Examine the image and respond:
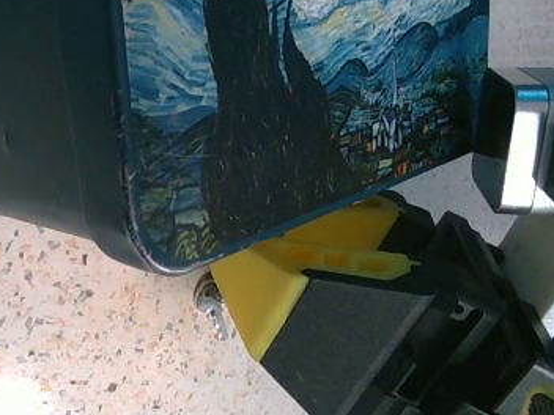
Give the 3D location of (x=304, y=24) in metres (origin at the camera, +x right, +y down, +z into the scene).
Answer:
(0.006, -0.043, 0.143)

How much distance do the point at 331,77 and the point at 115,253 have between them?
0.071 m

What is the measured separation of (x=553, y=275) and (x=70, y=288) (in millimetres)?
154

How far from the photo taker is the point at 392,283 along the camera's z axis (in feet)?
0.600

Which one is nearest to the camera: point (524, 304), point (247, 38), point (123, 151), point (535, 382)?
point (123, 151)

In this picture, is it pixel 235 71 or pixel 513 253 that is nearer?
pixel 235 71

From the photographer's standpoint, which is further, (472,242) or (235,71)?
(472,242)

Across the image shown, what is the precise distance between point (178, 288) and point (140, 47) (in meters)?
0.135

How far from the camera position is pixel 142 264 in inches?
4.59

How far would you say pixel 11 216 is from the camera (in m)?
0.149

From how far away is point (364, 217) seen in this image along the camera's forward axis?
0.766 feet

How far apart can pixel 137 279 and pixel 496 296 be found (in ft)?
0.379

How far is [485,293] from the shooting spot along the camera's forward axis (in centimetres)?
19.2

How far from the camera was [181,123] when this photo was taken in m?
0.116

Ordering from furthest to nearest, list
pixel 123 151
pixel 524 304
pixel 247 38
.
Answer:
pixel 524 304 > pixel 247 38 > pixel 123 151

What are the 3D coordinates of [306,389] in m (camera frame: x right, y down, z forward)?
(0.009, 0.057, 0.196)

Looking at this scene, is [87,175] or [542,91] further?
[542,91]

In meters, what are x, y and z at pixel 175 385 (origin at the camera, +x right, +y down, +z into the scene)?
(-0.039, 0.068, 0.232)

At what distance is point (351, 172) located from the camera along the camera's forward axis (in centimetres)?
16.7

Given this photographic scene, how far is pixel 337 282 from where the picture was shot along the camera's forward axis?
0.594 ft

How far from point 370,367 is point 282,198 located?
0.235 feet

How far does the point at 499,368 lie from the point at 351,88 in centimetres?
9.3

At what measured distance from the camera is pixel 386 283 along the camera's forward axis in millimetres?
183
